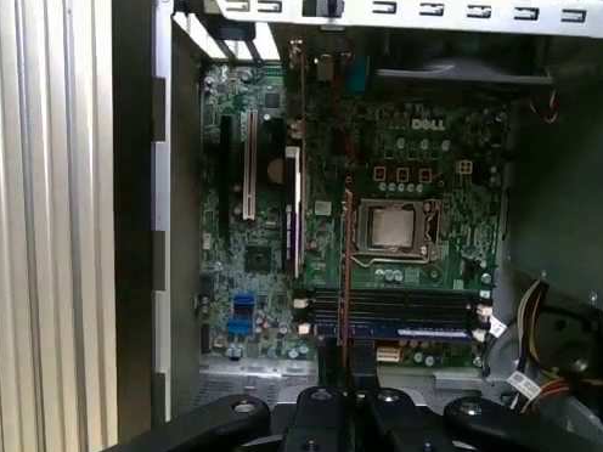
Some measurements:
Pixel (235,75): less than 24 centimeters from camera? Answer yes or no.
no
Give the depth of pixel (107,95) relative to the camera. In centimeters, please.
That's 40.2 centimeters.
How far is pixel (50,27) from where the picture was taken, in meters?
0.398 meters.
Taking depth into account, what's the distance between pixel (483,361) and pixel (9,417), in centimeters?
Somewhere around 43.0 centimeters.
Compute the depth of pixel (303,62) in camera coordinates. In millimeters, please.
About 317 millimeters.
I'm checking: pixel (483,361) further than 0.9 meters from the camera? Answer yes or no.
no
